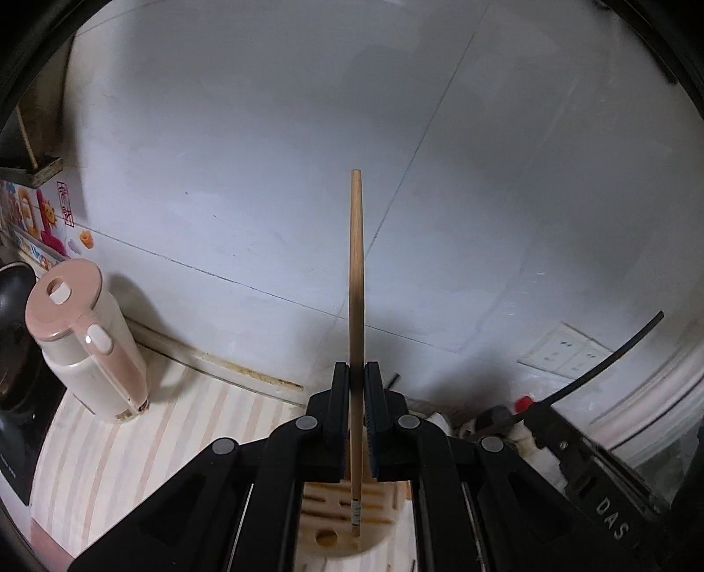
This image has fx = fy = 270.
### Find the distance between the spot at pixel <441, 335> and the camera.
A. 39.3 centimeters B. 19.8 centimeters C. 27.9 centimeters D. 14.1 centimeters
C

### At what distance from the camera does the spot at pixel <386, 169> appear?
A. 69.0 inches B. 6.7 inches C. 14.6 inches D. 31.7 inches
B

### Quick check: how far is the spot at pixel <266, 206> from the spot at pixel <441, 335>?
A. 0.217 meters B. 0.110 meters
A

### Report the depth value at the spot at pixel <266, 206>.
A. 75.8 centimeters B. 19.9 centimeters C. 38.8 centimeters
B

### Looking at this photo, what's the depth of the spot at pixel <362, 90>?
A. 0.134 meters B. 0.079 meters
A

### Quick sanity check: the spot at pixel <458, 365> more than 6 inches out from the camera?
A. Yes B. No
A

